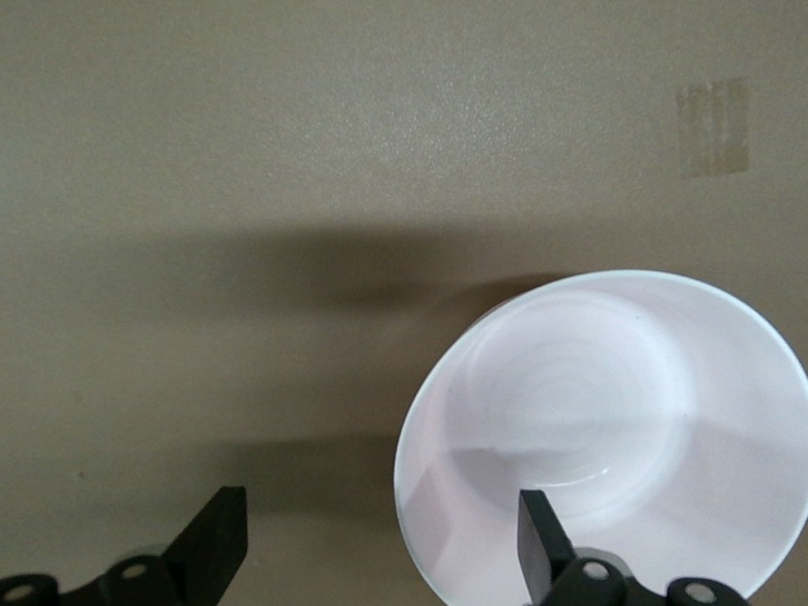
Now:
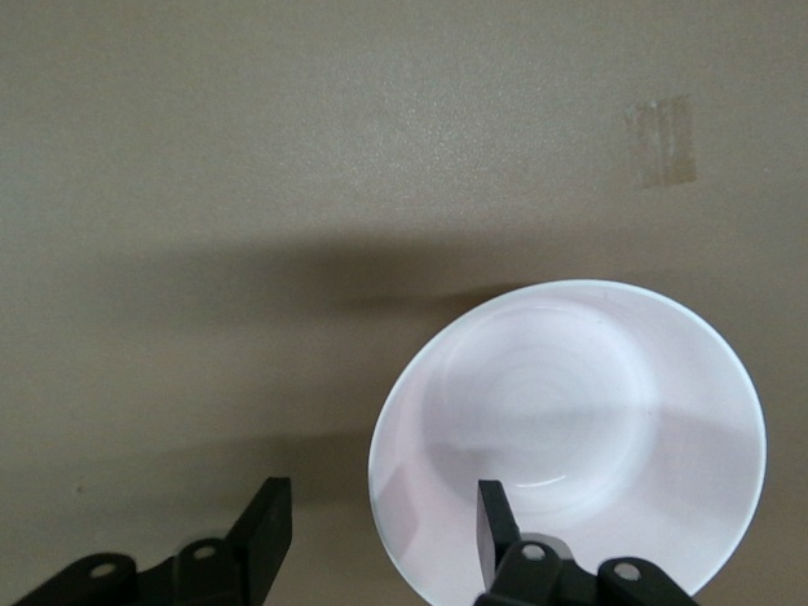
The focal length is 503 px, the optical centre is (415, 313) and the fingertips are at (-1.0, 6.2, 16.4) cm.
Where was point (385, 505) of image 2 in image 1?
[412, 514]
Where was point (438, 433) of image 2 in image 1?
[463, 432]
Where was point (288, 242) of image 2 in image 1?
[311, 221]
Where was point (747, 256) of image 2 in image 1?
[799, 252]
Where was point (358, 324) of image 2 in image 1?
[382, 313]
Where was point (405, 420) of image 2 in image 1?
[430, 420]
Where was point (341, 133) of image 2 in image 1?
[373, 105]
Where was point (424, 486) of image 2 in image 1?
[451, 490]
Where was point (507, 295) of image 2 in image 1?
[546, 286]
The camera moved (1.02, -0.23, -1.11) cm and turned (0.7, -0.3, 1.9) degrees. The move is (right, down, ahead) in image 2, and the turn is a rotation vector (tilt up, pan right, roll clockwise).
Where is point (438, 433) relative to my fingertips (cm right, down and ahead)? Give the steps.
Same point in image 1: (463, 432)
Lens distortion: small
Without the rotation = (463, 432) rotated by (-0.7, 0.3, -1.9) degrees = (470, 437)
Shift in x = 470 − 438 = 32 px
Pixels from centre = 470 − 415 = 55 px
Depth = (focal length × move right − pixels from centre × move ahead) / shift = (503 × 1.02 − 55 × (-1.11)) / 32 = (513.06 − (-61.05)) / 32 = 574.11 / 32 = 17.9 cm
Right of the camera = (x − centre x) × depth / focal length = (438 − 415) × 17.9 / 503 = 0.8 cm
Down from the camera = (y − centre y) × depth / focal length = (433 − 313) × 17.9 / 503 = 4.3 cm
From the fingertips = (right, down, depth) − fingertips = (0.8, 4.3, 17.9) − (-1.0, 6.2, 16.4) = (1.8, -1.9, 1.5) cm
Between the fingers? no
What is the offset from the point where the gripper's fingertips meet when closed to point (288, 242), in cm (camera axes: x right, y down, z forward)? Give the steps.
Same point in image 1: (311, 221)
Lens distortion: small
Without the rotation = (311, 221) rotated by (-0.7, 0.3, -1.9) degrees = (311, 231)
Shift in x = 311 − 288 = 23 px
Pixels from centre = 311 − 415 = -104 px
Depth = (focal length × move right − pixels from centre × move ahead) / shift = (503 × 1.02 − (-104) × (-1.11)) / 23 = (513.06 − 115.44) / 23 = 397.62 / 23 = 17.3 cm
Right of the camera = (x − centre x) × depth / focal length = (288 − 415) × 17.3 / 503 = -4.4 cm
Down from the camera = (y − centre y) × depth / focal length = (242 − 313) × 17.3 / 503 = -2.4 cm
From the fingertips = (right, down, depth) − fingertips = (-4.4, -2.4, 17.3) − (-1.0, 6.2, 16.4) = (-3.4, -8.6, 0.9) cm
Between the fingers? no
